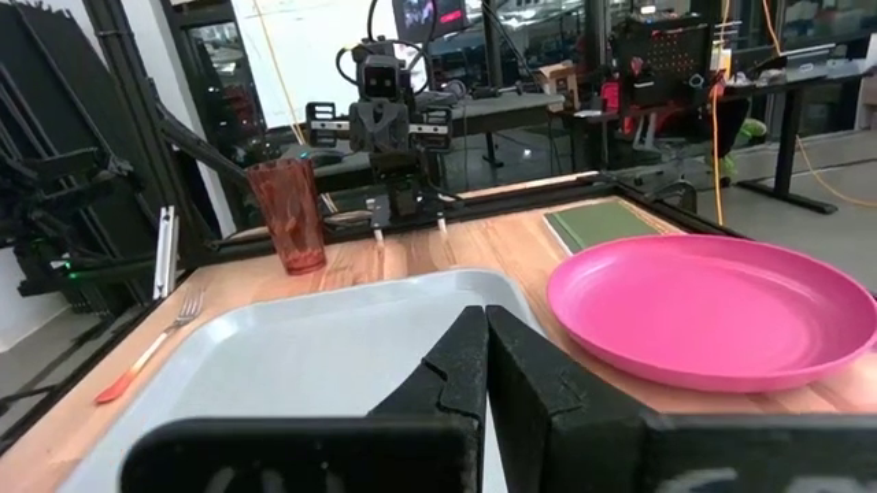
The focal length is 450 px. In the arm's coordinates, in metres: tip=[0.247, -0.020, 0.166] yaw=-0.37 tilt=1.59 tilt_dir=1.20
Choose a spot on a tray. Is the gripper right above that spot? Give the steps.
Tray: at (303, 356)
Spot straight below the gripper: below the image
Offset right in the image ≈ -0.178 m
Offset up in the image ≈ 0.277 m
Image right, in the arm's axes = (cos(yaw), sin(yaw)) = (cos(-0.37), sin(-0.37)) = (0.932, -0.362)
Image up, in the arm's axes = (-sin(yaw), cos(yaw)) = (0.362, 0.932)
Move = offset right * image right + offset up * image up = -0.178 * (0.932, -0.362) + 0.277 * (0.362, 0.932) = (-0.066, 0.323) m
New position = tip + move = (0.247, -0.020) + (-0.066, 0.323) = (0.181, 0.303) m
Length of the move = sqrt((-0.066)^2 + 0.323^2) = 0.330 m
Lined up (within 0.02 m)? 0.330 >= 0.02, so no
